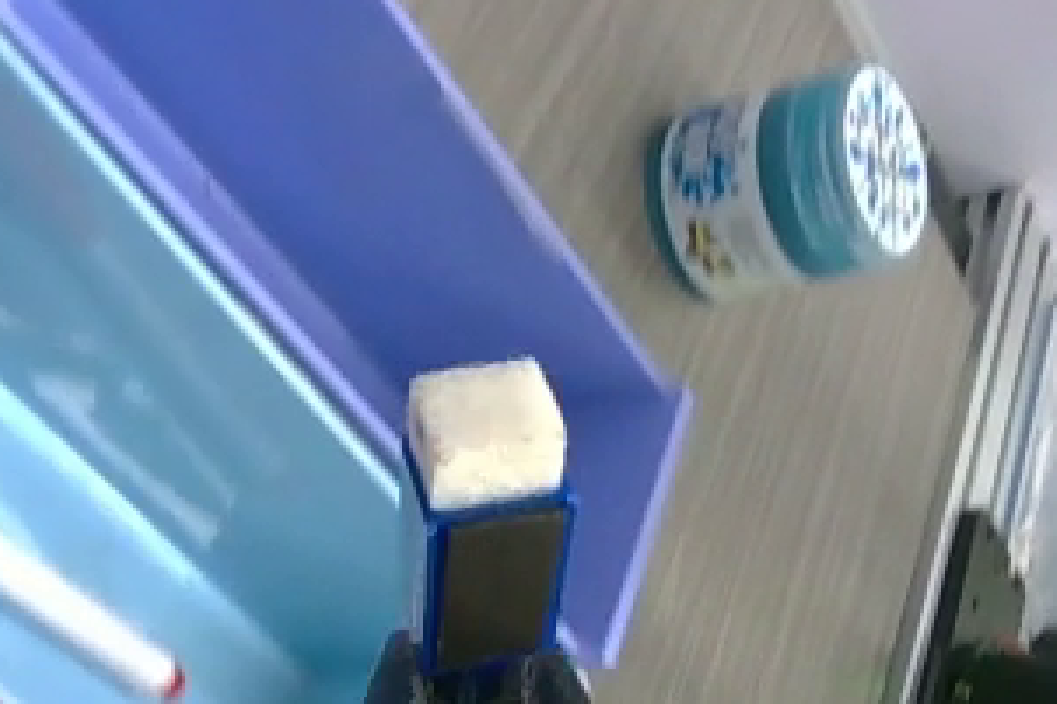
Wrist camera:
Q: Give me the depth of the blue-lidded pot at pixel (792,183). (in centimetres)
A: 42.1 centimetres
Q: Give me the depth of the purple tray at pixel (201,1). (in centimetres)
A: 26.5 centimetres
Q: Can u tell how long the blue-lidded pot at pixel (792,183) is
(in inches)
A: 3.7 inches
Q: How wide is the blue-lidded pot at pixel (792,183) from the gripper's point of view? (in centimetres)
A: 5.8 centimetres
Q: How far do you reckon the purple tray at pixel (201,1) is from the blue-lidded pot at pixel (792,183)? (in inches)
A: 8.4 inches
